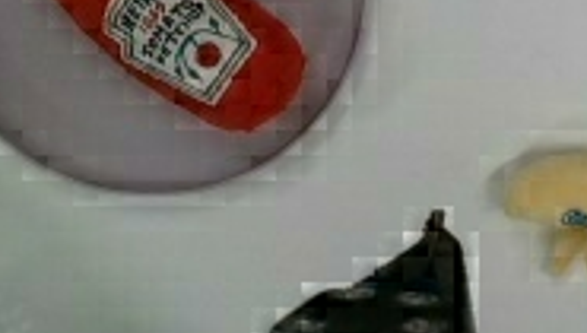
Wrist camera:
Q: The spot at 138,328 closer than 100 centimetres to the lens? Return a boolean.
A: true
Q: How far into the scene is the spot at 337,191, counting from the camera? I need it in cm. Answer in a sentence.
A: The spot at 337,191 has a depth from the camera of 58.5 centimetres.
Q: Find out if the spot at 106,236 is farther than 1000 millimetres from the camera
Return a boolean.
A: false
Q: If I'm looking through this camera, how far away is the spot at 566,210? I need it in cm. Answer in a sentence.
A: The z-distance from the camera to the spot at 566,210 is 55.4 centimetres.
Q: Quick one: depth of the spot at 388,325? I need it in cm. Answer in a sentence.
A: The spot at 388,325 sits 12.4 centimetres from the camera.
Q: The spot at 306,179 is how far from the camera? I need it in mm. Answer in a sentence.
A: In camera coordinates, the spot at 306,179 has a depth of 586 millimetres.
